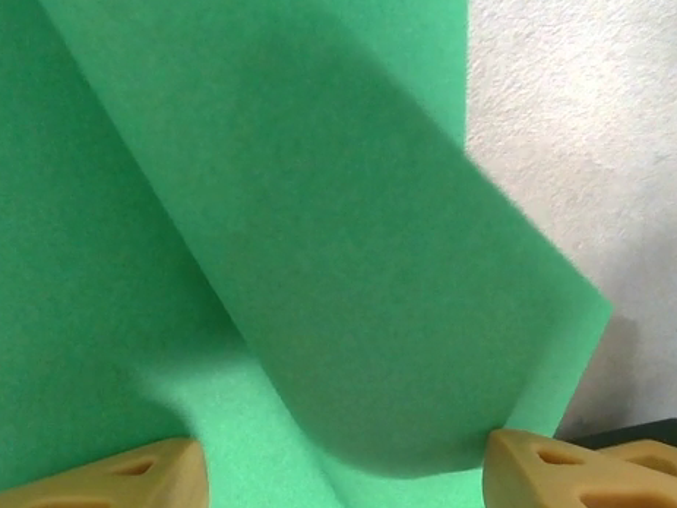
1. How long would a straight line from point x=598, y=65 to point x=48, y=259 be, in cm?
10.5 centimetres.
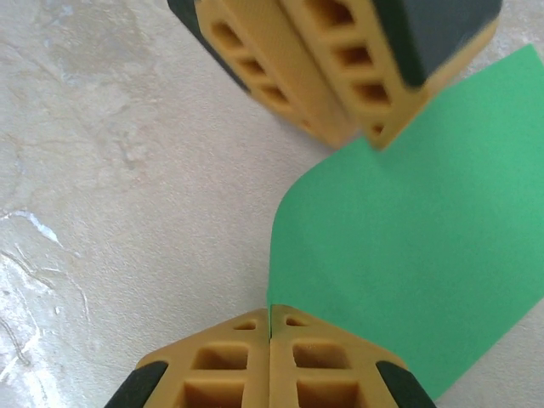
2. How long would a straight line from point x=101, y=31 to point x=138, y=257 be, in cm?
11.0 centimetres.
